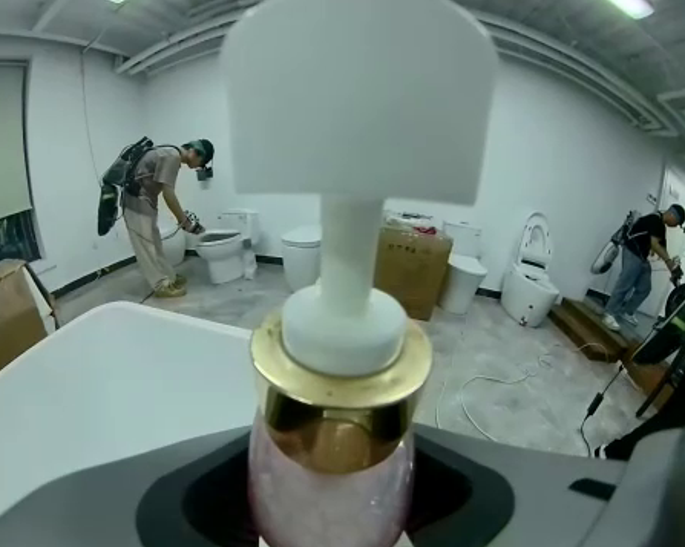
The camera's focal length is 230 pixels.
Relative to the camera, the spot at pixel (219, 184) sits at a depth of 243.1 centimetres.
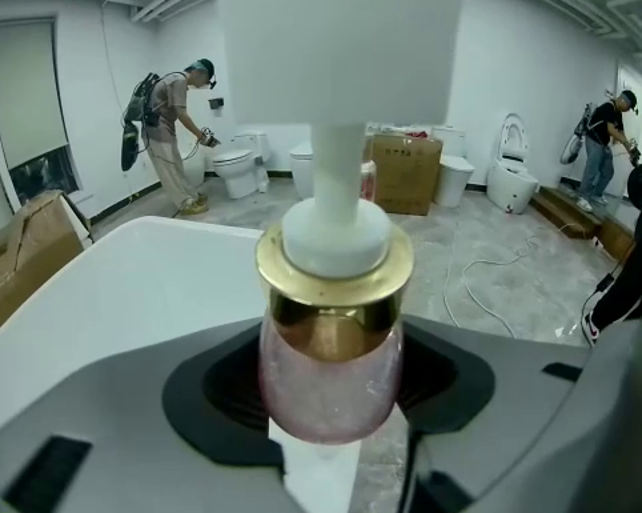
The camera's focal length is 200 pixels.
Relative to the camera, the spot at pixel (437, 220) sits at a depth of 151.4 centimetres.
